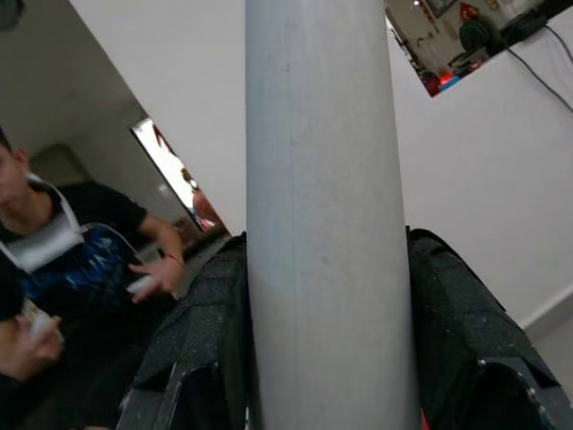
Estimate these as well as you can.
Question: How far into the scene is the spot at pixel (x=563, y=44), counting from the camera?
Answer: 1.122 metres

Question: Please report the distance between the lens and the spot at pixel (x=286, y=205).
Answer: 0.072 metres

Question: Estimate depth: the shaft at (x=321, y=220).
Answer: 0.070 metres

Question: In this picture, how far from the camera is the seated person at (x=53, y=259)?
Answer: 0.987 metres

